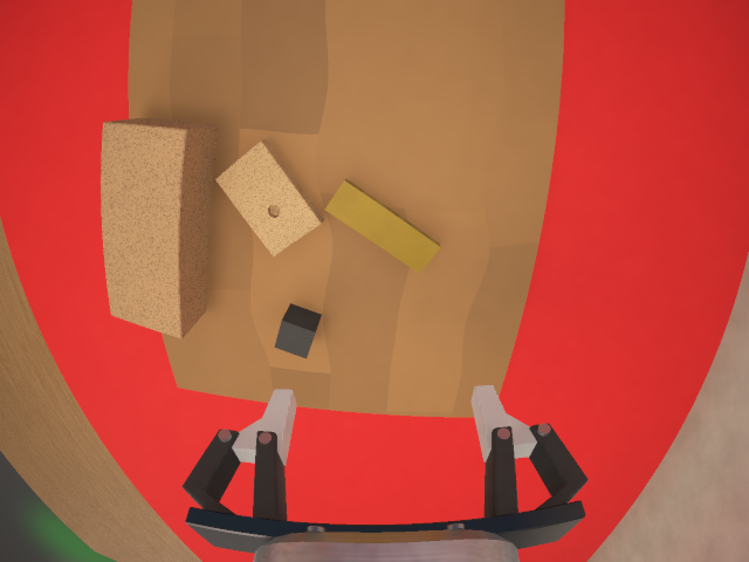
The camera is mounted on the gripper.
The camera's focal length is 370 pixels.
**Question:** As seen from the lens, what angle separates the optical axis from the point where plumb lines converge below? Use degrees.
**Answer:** 25

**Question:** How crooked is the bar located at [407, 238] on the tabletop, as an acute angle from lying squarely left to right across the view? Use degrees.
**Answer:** 35

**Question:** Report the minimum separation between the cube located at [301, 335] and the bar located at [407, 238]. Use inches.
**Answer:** 2.7

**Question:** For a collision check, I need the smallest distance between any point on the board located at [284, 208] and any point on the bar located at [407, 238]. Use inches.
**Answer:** 0.2

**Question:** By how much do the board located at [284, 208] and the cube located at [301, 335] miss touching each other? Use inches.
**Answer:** 1.6

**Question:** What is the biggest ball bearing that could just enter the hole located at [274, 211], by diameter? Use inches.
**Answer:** 0.3

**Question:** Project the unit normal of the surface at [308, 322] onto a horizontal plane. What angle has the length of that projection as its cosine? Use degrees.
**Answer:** 1

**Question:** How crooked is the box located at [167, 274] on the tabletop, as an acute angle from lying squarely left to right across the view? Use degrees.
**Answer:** 77

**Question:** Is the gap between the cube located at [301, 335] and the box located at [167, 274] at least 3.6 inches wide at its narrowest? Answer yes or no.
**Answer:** no

